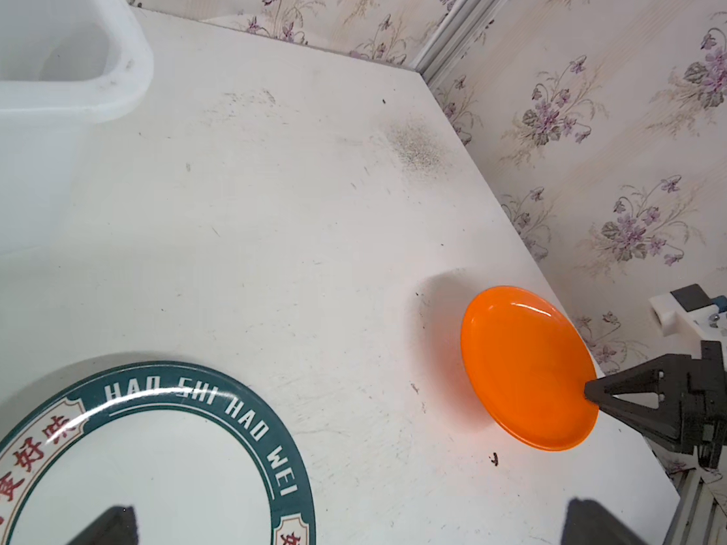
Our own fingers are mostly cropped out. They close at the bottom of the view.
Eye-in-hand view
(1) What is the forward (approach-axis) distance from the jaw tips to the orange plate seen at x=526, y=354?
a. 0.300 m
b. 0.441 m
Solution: a
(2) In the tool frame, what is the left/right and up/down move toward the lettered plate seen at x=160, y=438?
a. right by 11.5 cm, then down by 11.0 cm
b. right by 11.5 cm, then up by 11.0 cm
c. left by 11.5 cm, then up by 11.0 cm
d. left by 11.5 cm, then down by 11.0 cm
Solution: d
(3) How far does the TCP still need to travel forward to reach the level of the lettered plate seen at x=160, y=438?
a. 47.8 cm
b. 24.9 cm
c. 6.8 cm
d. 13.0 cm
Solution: d
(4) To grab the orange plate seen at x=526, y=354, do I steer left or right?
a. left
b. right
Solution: b
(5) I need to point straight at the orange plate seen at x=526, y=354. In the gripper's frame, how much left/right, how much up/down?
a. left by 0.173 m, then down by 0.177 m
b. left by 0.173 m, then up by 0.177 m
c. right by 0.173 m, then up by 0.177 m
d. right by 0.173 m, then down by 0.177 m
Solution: d
